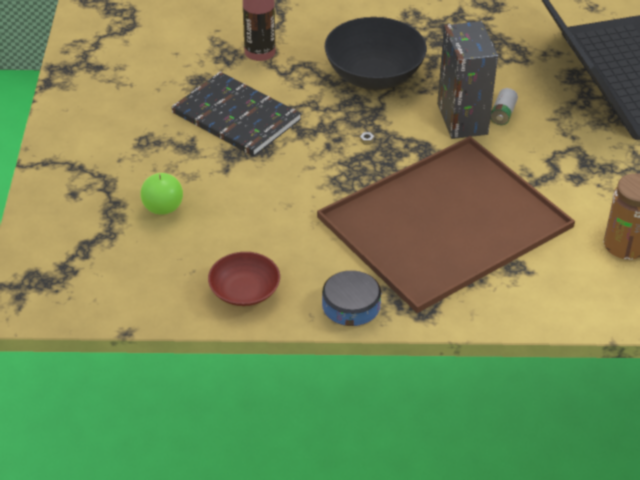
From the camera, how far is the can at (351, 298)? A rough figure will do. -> about 1.9 m
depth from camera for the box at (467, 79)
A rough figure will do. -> about 2.1 m
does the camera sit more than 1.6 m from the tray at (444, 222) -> yes
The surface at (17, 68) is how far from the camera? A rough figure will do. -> about 3.7 m
